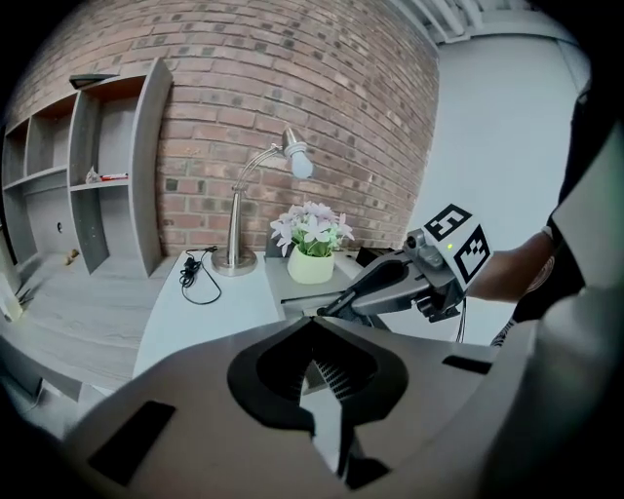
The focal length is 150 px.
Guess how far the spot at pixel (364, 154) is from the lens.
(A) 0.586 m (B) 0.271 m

A

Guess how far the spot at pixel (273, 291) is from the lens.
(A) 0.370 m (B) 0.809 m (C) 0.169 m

A

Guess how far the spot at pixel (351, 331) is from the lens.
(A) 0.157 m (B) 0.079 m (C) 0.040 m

B

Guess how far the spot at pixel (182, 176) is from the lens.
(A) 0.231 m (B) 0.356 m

B

